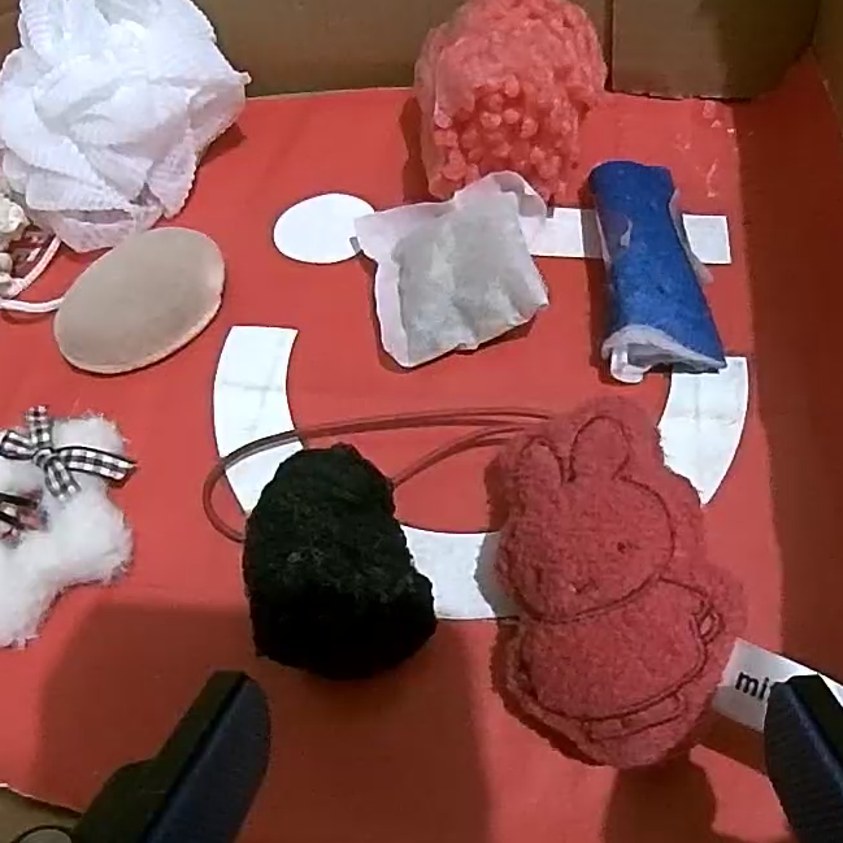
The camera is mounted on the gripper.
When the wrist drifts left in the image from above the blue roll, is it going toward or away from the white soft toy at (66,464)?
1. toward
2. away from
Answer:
1. toward
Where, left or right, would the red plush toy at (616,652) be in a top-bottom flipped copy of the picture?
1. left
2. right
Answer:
2. right
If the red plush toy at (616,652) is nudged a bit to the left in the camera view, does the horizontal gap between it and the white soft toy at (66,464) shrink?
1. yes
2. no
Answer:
1. yes
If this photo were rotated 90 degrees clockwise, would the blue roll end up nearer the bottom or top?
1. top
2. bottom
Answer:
2. bottom
